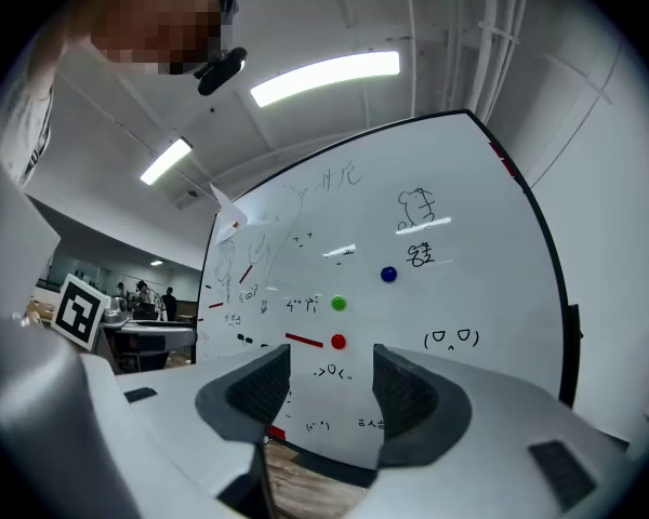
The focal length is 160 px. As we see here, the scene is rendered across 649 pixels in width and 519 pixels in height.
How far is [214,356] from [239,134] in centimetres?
274.3

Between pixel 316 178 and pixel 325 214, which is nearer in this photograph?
pixel 325 214

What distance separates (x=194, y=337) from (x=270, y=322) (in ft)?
0.776

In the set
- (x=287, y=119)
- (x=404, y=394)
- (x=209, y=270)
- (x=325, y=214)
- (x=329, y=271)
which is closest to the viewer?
(x=404, y=394)

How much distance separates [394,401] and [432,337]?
8.80 inches

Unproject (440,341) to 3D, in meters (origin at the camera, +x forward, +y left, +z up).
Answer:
(0.219, -0.194, -0.137)

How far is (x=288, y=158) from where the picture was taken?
234.4 centimetres

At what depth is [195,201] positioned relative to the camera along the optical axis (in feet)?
10.275

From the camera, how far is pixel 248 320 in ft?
1.488

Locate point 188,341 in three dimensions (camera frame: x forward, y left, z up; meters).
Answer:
(0.171, 0.185, -0.109)

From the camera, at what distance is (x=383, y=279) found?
300 millimetres

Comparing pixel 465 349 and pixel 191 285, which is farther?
pixel 191 285

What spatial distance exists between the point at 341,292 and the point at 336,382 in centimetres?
18.6

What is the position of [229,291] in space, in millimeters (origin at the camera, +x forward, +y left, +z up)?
(542, 343, -114)

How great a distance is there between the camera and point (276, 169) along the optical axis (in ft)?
8.261

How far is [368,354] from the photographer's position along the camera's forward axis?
27.1 centimetres

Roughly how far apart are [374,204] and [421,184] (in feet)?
0.383

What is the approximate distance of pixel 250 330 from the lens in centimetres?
43.7

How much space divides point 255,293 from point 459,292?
50.1cm

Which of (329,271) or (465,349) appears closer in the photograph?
(465,349)

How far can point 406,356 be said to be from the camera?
7.8cm

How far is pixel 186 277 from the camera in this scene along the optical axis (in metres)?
3.511

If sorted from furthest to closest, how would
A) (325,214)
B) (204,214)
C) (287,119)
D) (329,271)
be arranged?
(204,214)
(287,119)
(325,214)
(329,271)
